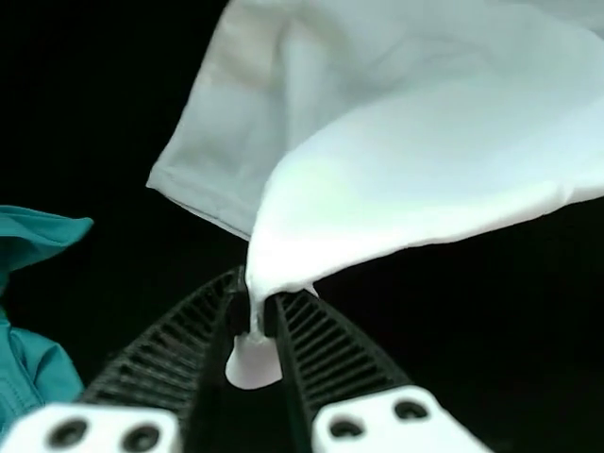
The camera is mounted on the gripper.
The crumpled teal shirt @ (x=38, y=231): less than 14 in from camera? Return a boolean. true
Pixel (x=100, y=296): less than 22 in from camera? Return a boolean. true
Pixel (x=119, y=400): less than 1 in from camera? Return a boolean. false
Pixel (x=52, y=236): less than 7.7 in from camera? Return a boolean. false
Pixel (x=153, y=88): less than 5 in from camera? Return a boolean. false
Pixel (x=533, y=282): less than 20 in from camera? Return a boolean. true
